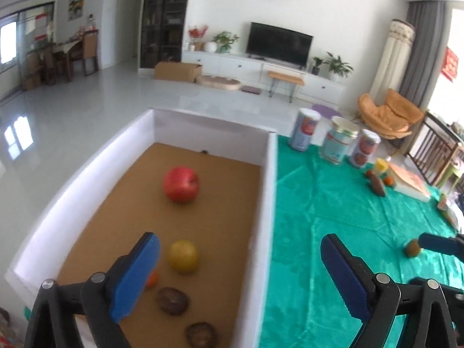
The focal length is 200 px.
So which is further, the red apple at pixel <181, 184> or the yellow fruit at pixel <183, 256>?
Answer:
The red apple.
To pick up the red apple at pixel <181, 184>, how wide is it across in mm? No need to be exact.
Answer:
66 mm.
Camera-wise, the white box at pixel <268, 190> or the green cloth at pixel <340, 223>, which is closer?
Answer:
The white box.
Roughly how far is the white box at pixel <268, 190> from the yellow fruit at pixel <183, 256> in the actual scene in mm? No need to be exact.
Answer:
154 mm.
